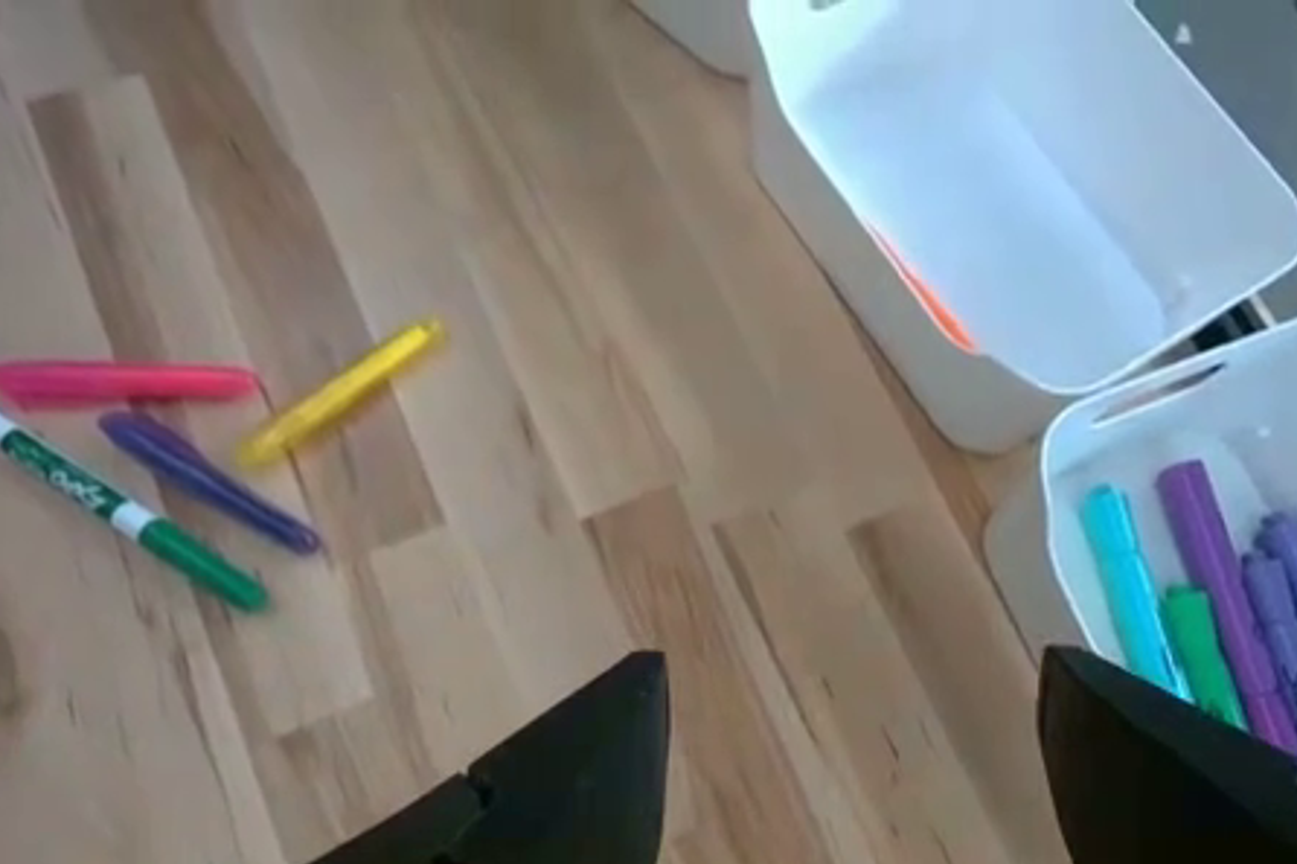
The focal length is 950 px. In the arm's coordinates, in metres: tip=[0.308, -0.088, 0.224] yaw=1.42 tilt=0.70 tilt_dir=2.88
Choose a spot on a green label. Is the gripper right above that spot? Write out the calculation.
Green label: pixel (39, 461)
Where the gripper would land: (745, 798)
Gap right in the picture ≈ -0.249 m
Gap up in the picture ≈ 0.111 m
Picture right, in the arm's axes = (cos(yaw), sin(yaw)) = (cos(1.42), sin(1.42)) = (0.150, 0.989)
Picture up, in the arm's axes = (-sin(yaw), cos(yaw)) = (-0.989, 0.150)
Move = gap right × picture right + gap up × picture up = -0.249 × (0.150, 0.989) + 0.111 × (-0.989, 0.150) = (-0.147, -0.230) m
Goal = tip + move = (0.308, -0.088) + (-0.147, -0.230) = (0.161, -0.318) m
Distance to move = √((-0.147)² + (-0.230)²) = 0.273 m
Lined up (within 0.02 m)? 0.273 ≥ 0.02, so no
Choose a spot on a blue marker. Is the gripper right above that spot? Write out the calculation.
Blue marker: pixel (1129, 586)
Where the gripper would land: (745, 798)
Gap right in the picture ≈ 0.143 m
Gap up in the picture ≈ 0.076 m
Picture right, in the arm's axes = (cos(yaw), sin(yaw)) = (cos(1.42), sin(1.42)) = (0.150, 0.989)
Picture up, in the arm's axes = (-sin(yaw), cos(yaw)) = (-0.989, 0.150)
Move = gap right × picture right + gap up × picture up = 0.143 × (0.150, 0.989) + 0.076 × (-0.989, 0.150) = (-0.054, 0.153) m
Goal = tip + move = (0.308, -0.088) + (-0.054, 0.153) = (0.254, 0.065) m
Distance to move = √((-0.054)² + 0.153²) = 0.162 m
Lined up (within 0.02 m)? 0.162 ≥ 0.02, so no
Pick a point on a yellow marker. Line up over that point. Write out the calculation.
Yellow marker: pixel (315, 411)
Where the gripper would land: (745, 798)
Gap right in the picture ≈ -0.159 m
Gap up in the picture ≈ 0.134 m
Picture right, in the arm's axes = (cos(yaw), sin(yaw)) = (cos(1.42), sin(1.42)) = (0.150, 0.989)
Picture up, in the arm's axes = (-sin(yaw), cos(yaw)) = (-0.989, 0.150)
Move = gap right × picture right + gap up × picture up = -0.159 × (0.150, 0.989) + 0.134 × (-0.989, 0.150) = (-0.156, -0.137) m
Goal = tip + move = (0.308, -0.088) + (-0.156, -0.137) = (0.152, -0.225) m
Distance to move = √((-0.156)² + (-0.137)²) = 0.208 m
Lined up already (within 0.02 m)? 0.208 ≥ 0.02, so no
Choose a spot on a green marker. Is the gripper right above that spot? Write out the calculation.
Green marker: pixel (135, 522)
Where the gripper would land: (745, 798)
Gap right in the picture ≈ -0.212 m
Gap up in the picture ≈ 0.088 m
Picture right, in the arm's axes = (cos(yaw), sin(yaw)) = (cos(1.42), sin(1.42)) = (0.150, 0.989)
Picture up, in the arm's axes = (-sin(yaw), cos(yaw)) = (-0.989, 0.150)
Move = gap right × picture right + gap up × picture up = -0.212 × (0.150, 0.989) + 0.088 × (-0.989, 0.150) = (-0.119, -0.196) m
Goal = tip + move = (0.308, -0.088) + (-0.119, -0.196) = (0.189, -0.284) m
Distance to move = √((-0.119)² + (-0.196)²) = 0.229 m
Lined up (within 0.02 m)? 0.229 ≥ 0.02, so no
